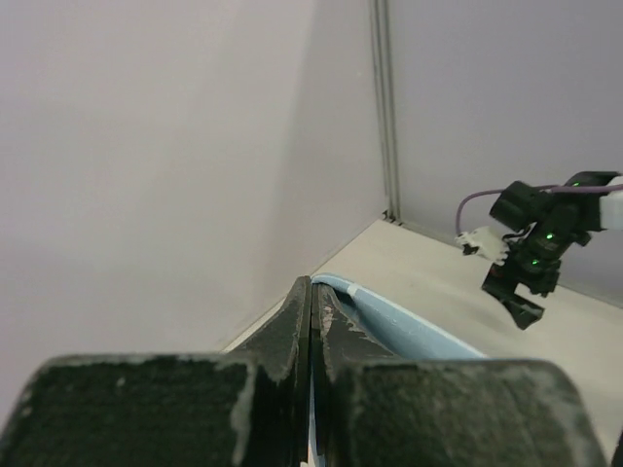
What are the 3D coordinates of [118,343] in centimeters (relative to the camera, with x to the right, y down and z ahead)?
(-36.9, 20.6, 69.9)

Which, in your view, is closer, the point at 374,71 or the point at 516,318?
the point at 516,318

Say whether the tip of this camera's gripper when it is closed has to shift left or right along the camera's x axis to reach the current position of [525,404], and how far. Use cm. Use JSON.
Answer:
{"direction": "right", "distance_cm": 2.0}

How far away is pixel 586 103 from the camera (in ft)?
2.298

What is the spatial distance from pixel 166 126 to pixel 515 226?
0.580 m

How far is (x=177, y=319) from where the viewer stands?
30.60 inches

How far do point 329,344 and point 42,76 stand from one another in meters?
0.582

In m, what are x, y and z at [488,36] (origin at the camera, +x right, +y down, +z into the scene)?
(0.342, -0.394, 0.754)

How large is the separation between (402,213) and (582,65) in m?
0.608

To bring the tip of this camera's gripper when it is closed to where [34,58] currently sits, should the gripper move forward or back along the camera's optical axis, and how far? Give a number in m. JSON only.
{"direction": "forward", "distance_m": 0.322}

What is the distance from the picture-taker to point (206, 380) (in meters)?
0.032

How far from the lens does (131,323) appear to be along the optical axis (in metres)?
0.704

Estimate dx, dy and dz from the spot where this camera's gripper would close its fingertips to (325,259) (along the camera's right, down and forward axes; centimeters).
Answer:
(2.5, 5.6, 92.4)

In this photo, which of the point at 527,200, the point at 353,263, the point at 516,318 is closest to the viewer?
the point at 527,200

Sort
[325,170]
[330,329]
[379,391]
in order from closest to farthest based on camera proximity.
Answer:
1. [379,391]
2. [330,329]
3. [325,170]

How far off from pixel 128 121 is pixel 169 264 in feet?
0.891

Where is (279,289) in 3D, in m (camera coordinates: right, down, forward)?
(-0.096, 0.145, 0.976)

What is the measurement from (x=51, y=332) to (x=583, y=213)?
81.7cm

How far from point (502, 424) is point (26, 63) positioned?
2.030ft

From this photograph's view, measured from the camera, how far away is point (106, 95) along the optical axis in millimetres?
544

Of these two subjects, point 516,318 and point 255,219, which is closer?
point 516,318

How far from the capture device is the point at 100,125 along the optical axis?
1.814 feet

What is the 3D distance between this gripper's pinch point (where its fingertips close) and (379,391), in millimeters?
118

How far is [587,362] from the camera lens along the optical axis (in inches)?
28.31

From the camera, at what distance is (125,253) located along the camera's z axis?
2.138ft

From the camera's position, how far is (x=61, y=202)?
1.813 feet

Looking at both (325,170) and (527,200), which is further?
(325,170)
